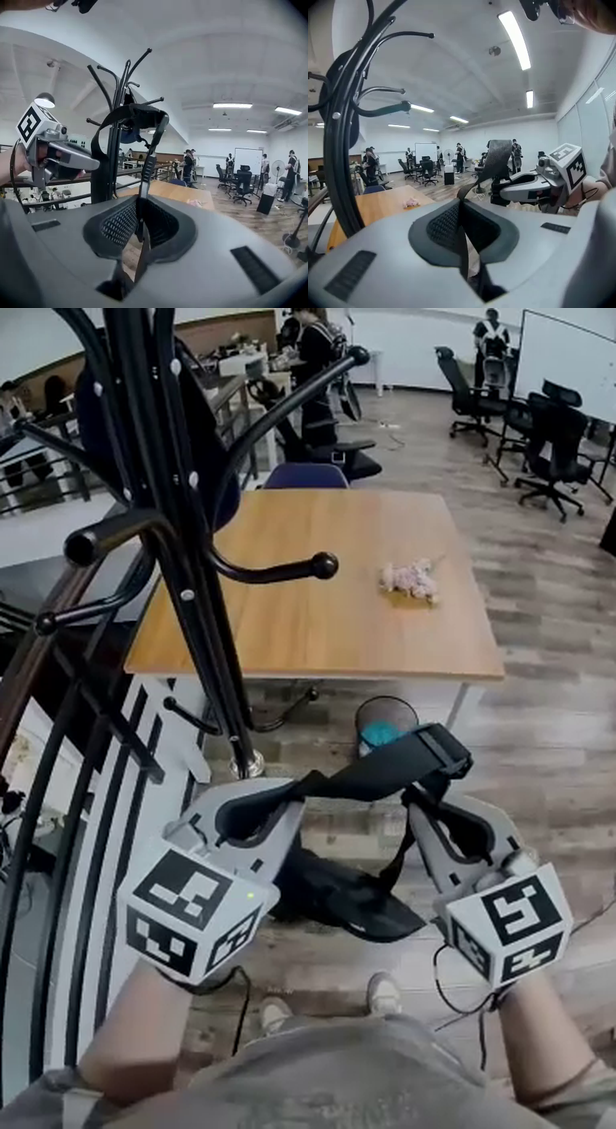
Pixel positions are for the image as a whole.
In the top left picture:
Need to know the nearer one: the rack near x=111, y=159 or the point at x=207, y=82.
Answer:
the rack near x=111, y=159
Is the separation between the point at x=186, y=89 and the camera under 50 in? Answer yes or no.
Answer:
no
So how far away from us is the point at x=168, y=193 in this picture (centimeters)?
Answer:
~111.4 cm
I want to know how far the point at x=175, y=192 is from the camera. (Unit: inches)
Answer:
~45.9 in
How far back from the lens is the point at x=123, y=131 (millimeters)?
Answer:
~440 mm
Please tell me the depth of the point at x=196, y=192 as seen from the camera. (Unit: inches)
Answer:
~48.2 in
